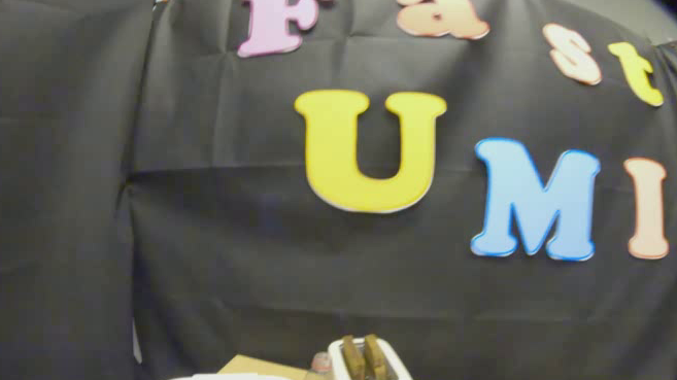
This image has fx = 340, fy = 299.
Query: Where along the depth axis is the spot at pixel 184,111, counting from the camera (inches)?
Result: 33.7 inches, roughly.
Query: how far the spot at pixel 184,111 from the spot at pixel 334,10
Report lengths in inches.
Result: approx 21.9 inches
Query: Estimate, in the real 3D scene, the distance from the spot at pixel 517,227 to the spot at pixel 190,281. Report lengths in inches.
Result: Best guess: 34.4 inches.
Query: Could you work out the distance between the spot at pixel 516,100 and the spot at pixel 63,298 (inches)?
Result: Around 51.2 inches, point to point.
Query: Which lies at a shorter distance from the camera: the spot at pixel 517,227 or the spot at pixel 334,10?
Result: The spot at pixel 517,227 is closer.
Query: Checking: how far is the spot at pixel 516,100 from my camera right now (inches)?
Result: Close to 29.2 inches.
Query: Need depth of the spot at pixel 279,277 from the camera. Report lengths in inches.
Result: Approximately 30.7 inches.
